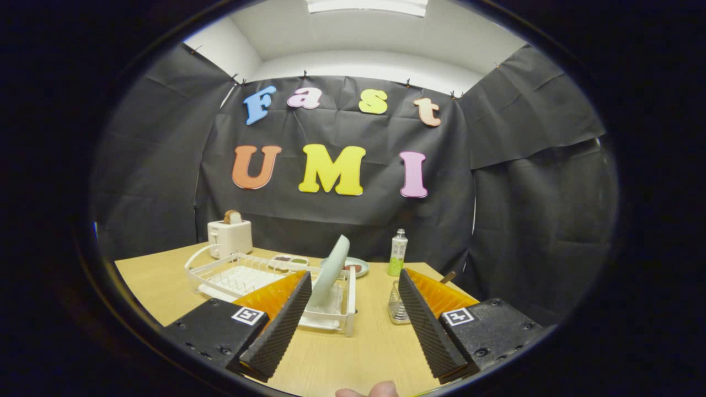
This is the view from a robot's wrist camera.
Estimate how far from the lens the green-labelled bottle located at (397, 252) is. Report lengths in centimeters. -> 64.9 centimeters
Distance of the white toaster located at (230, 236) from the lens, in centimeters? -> 54.2 centimeters
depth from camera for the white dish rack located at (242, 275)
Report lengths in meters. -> 0.429 meters
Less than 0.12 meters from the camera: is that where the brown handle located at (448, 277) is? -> No
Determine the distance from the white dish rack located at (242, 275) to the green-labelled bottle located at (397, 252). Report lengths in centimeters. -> 56.3 centimeters
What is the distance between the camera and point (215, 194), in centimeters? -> 82.2 centimeters
